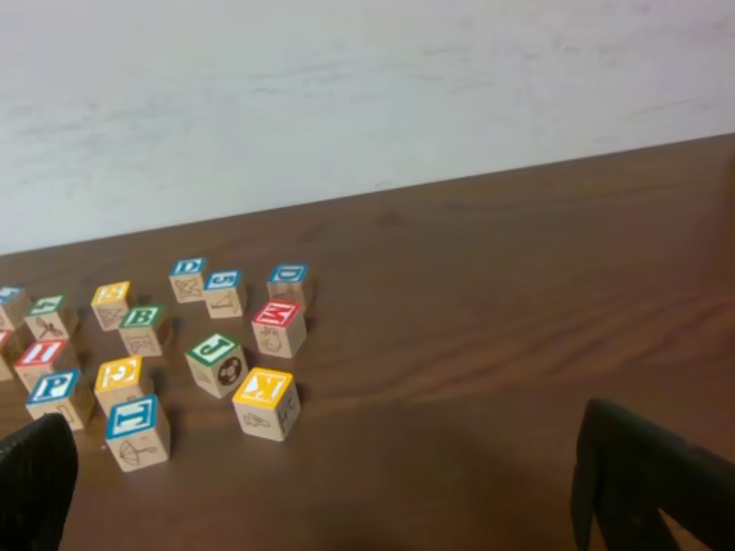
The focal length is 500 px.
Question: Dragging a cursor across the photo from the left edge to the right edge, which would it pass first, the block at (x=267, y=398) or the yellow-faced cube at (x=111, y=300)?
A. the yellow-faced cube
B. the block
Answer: A

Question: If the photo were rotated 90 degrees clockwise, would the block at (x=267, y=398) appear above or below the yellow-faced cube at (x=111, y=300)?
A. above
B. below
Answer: B

